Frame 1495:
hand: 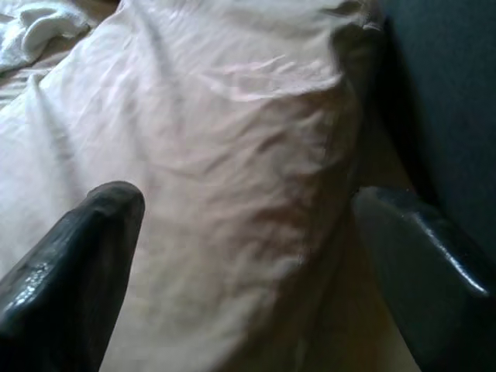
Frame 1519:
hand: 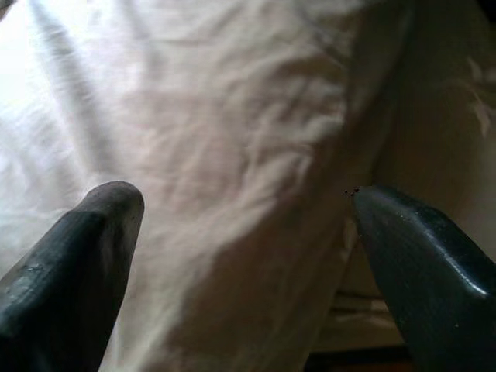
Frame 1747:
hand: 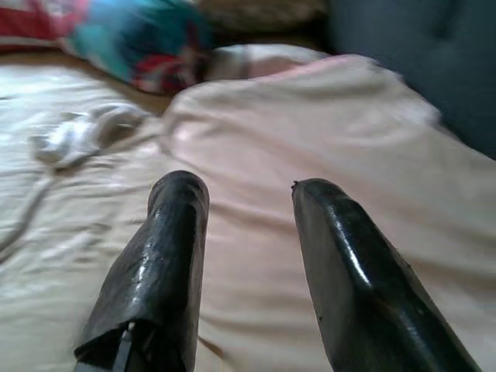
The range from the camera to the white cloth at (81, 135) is 50.7 cm.
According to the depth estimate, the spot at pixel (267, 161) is 31.1 cm from the camera.
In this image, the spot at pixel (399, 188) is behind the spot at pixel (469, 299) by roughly 5.7 cm.
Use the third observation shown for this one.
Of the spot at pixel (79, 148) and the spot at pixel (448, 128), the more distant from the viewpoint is the spot at pixel (79, 148).
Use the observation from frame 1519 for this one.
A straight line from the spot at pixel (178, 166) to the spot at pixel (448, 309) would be 11.6 cm long.
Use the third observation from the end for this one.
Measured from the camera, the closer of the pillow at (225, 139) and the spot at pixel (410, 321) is the spot at pixel (410, 321).
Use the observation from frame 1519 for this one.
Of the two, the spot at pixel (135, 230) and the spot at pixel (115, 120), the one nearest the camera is the spot at pixel (135, 230).
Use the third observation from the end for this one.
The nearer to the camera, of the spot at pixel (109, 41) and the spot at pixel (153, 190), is the spot at pixel (153, 190).
